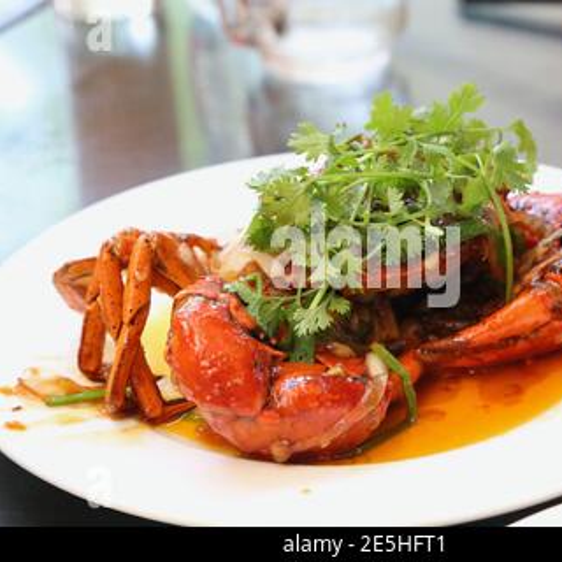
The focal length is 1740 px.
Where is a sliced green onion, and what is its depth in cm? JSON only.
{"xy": [506, 244], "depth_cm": 67.7}
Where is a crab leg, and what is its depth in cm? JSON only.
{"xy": [130, 322], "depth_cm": 64.9}
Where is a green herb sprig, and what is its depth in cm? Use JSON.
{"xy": [385, 194], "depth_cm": 66.0}
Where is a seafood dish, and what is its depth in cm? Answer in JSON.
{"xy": [352, 285], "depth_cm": 64.2}
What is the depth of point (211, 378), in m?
0.608
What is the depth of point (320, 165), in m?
0.676
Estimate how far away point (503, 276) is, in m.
0.698
